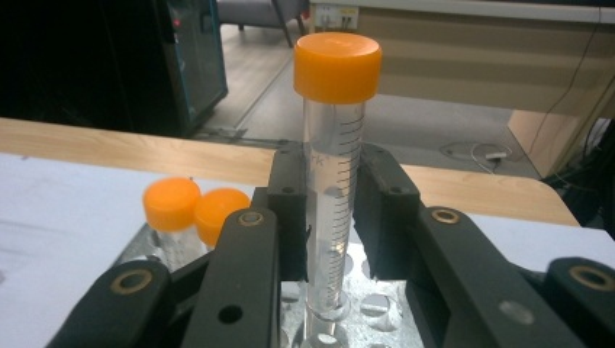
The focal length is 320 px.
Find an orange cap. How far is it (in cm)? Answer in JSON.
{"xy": [338, 57], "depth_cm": 6.2}
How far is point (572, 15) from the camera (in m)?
1.06
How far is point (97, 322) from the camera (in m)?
0.05
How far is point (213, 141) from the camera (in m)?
1.69
